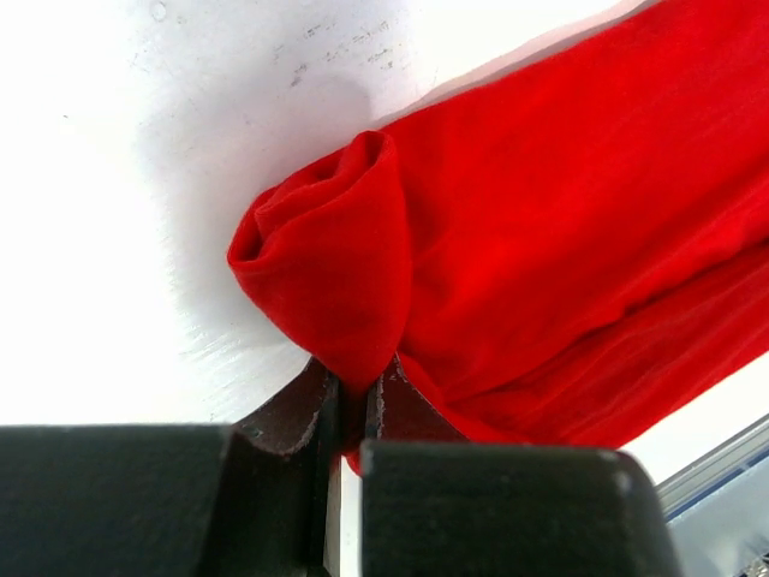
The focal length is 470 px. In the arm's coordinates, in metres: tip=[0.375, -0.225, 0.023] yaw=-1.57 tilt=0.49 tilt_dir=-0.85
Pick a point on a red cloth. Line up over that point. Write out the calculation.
Red cloth: pixel (548, 237)
Where the gripper would land: (355, 332)
Gap right in the image ≈ 0.068 m
Gap up in the image ≈ 0.026 m
Image right, in the arm's axes = (cos(yaw), sin(yaw)) = (cos(-1.57), sin(-1.57)) = (0.001, -1.000)
Image up, in the arm's axes = (-sin(yaw), cos(yaw)) = (1.000, 0.001)
Move = gap right × image right + gap up × image up = 0.068 × (0.001, -1.000) + 0.026 × (1.000, 0.001) = (0.026, -0.068) m
New position = tip + move = (0.375, -0.225) + (0.026, -0.068) = (0.401, -0.293) m
Distance to move = √(0.026² + (-0.068)²) = 0.073 m
Lined up before moving (within 0.02 m)? 0.073 ≥ 0.02, so no
